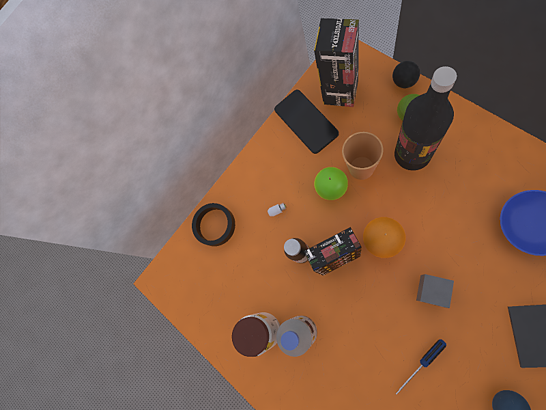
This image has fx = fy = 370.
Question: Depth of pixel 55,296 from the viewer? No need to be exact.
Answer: 188 cm

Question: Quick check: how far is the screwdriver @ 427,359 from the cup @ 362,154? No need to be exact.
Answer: 42 cm

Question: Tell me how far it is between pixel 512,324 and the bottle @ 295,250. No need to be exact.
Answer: 42 cm

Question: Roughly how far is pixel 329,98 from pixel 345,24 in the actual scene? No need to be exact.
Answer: 18 cm

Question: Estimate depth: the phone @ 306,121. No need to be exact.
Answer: 85 cm

